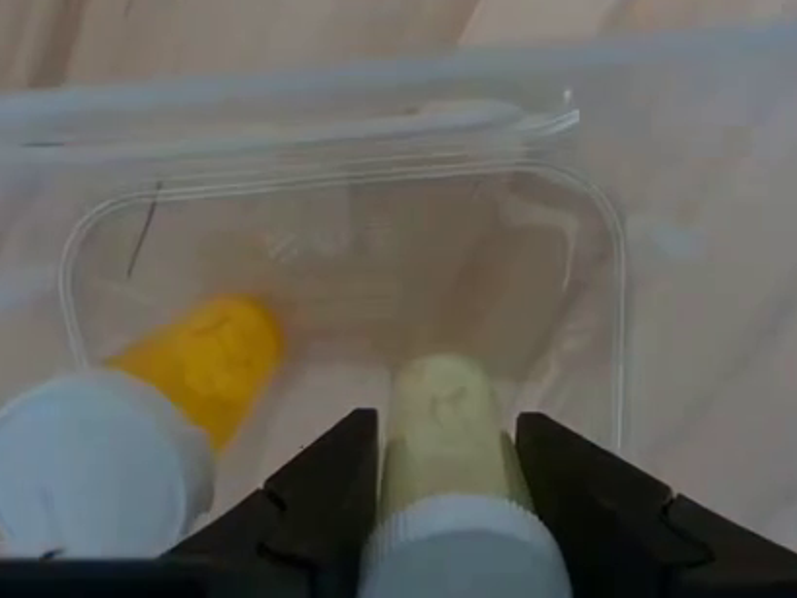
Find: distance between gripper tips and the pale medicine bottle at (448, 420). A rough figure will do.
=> Approximately 1 centimeter.
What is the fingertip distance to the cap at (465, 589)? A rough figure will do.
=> Around 4 centimeters to the cap at (465, 589).
